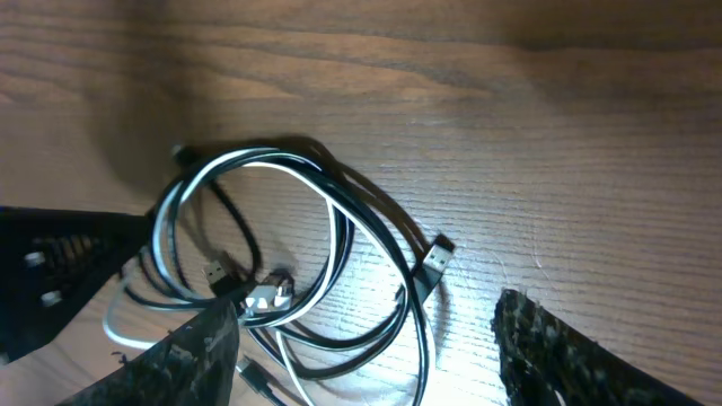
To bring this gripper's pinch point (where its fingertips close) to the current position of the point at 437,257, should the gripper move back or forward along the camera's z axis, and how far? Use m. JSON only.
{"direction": "forward", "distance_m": 0.102}

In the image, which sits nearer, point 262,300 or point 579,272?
point 579,272

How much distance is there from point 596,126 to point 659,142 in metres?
0.025

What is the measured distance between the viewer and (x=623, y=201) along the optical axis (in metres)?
0.163

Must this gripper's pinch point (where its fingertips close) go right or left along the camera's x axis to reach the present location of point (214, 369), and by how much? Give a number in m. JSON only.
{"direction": "left", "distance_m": 0.030}

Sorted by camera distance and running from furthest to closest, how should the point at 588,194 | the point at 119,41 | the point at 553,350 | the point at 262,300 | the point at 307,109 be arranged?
the point at 119,41 > the point at 262,300 > the point at 307,109 > the point at 588,194 > the point at 553,350

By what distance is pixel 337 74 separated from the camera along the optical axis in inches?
7.87

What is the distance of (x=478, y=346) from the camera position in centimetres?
19.8

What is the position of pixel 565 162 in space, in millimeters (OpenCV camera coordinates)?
(96, -18, 168)

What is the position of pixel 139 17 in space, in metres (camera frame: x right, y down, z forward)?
(-0.146, -0.123, 0.242)

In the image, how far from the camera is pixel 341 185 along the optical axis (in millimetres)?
209

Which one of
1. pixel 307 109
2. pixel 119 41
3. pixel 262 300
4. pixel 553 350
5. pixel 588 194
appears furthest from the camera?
pixel 119 41

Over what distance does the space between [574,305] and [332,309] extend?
0.133 m

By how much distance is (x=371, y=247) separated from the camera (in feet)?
0.691

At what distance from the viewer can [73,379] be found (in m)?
0.344

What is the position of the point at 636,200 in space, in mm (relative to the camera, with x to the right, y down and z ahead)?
(124, 0, 161)

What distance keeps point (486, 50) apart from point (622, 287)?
0.128 metres

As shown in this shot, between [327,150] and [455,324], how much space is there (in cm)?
12.0

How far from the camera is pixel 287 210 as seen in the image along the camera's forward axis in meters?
0.226

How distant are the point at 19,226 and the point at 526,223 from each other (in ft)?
0.767

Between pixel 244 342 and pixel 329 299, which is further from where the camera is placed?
pixel 244 342

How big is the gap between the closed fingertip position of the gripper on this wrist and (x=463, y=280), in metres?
0.115

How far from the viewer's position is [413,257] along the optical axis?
203 mm

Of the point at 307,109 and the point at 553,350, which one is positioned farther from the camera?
the point at 307,109

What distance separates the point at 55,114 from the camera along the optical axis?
287 millimetres

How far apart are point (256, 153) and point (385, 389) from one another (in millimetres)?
163

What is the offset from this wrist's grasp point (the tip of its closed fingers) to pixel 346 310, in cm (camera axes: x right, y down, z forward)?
(-0.6, 3.2, 12.9)
